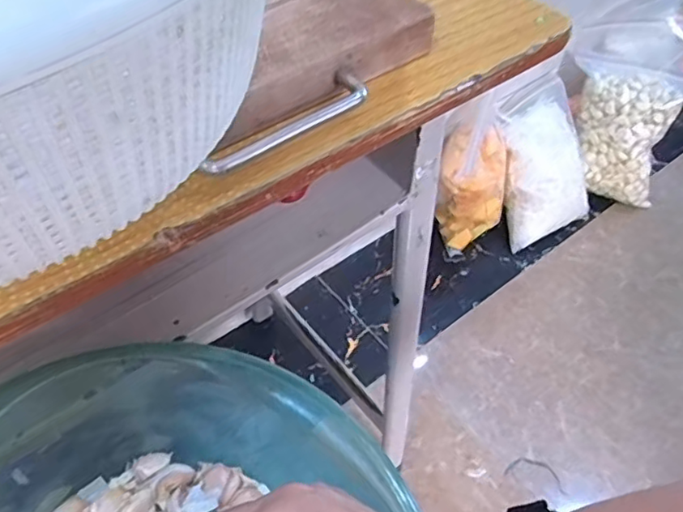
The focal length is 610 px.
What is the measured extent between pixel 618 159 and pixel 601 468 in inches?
23.25

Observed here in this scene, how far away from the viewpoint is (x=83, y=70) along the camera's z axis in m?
0.153

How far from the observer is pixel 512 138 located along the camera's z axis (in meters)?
1.146

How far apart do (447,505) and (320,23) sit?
0.767 meters

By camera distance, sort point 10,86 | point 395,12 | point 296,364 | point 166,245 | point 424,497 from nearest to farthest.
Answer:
point 10,86 → point 166,245 → point 395,12 → point 424,497 → point 296,364

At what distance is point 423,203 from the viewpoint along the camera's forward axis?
0.511 metres

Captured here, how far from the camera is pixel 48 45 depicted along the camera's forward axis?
11.9cm

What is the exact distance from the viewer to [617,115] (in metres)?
1.165

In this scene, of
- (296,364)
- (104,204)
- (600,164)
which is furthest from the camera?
(600,164)

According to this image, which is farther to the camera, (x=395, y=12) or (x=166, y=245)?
(x=395, y=12)

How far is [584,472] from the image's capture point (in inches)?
36.47

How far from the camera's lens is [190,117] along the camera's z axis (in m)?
0.207

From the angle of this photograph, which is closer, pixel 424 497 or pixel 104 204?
pixel 104 204

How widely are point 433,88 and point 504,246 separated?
908 millimetres

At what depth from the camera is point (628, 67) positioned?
1.181 m

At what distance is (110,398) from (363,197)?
0.237 metres

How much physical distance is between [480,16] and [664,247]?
97.3cm

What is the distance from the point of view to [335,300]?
3.702 ft

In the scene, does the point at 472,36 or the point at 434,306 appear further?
the point at 434,306

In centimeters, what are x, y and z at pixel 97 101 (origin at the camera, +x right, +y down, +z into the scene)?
(-6.5, -4.1, 16.4)

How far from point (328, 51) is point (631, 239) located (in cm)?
105.9

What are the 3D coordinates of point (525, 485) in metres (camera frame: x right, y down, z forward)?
(0.277, 0.346, 0.921)

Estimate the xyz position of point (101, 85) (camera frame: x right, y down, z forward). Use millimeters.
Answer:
(-63, -45, 161)
